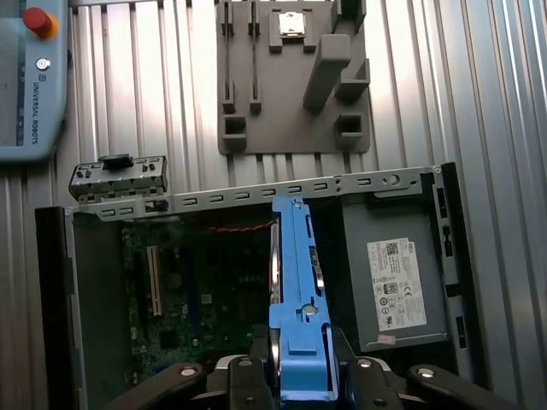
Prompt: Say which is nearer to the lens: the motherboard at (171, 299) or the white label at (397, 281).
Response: white label

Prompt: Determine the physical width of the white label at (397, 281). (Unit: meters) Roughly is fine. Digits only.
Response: 0.04

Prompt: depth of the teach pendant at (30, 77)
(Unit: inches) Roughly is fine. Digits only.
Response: 17

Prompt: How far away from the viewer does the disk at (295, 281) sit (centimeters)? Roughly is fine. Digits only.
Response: 16

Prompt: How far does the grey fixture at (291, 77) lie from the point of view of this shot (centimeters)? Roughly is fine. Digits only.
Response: 47

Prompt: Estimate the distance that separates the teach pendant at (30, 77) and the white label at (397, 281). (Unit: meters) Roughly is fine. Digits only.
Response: 0.50

